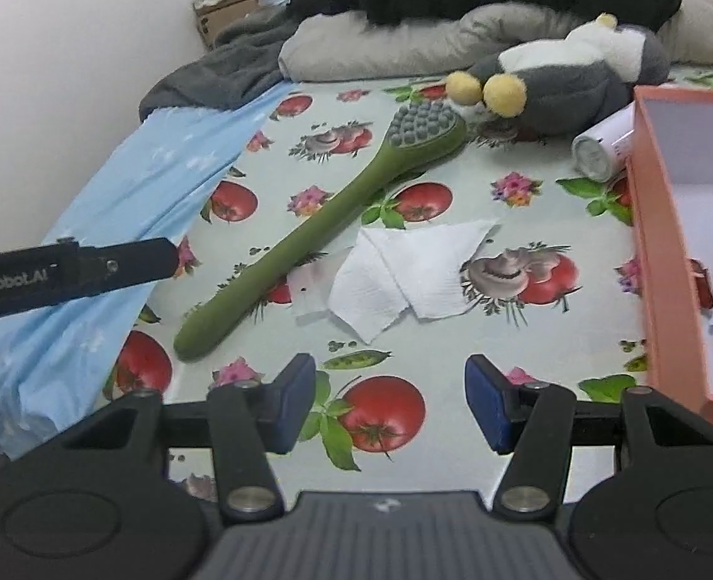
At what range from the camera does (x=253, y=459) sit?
0.229ft

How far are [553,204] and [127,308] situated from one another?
504mm

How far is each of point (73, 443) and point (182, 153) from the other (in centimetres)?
78.4

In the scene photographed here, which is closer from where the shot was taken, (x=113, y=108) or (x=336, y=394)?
(x=336, y=394)

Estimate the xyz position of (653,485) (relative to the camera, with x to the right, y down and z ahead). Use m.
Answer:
(0.042, 0.029, 0.053)

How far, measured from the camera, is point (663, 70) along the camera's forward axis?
1.517 feet

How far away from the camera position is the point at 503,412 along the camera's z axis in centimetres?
9.4

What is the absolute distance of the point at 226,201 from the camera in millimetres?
580

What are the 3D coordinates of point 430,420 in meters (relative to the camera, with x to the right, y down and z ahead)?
(0.055, 0.100, 0.344)

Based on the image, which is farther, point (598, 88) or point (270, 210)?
point (270, 210)

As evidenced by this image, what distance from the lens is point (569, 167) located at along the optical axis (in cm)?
48.8

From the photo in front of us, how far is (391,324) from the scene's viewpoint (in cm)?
41.6

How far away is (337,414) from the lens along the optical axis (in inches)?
14.50

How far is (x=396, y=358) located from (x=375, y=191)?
0.734ft

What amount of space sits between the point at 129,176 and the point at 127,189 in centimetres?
5.4

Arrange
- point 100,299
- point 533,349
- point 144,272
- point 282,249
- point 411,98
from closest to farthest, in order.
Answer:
point 144,272
point 533,349
point 282,249
point 100,299
point 411,98

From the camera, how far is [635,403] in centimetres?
7.8

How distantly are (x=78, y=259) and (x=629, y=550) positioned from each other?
0.175 m

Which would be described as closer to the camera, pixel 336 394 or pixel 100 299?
pixel 336 394

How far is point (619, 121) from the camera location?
17.08 inches

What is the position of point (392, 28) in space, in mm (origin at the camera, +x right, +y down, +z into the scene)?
(61, -479, 763)

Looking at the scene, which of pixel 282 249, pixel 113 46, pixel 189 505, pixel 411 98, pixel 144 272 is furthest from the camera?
pixel 113 46

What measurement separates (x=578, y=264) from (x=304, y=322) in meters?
0.265
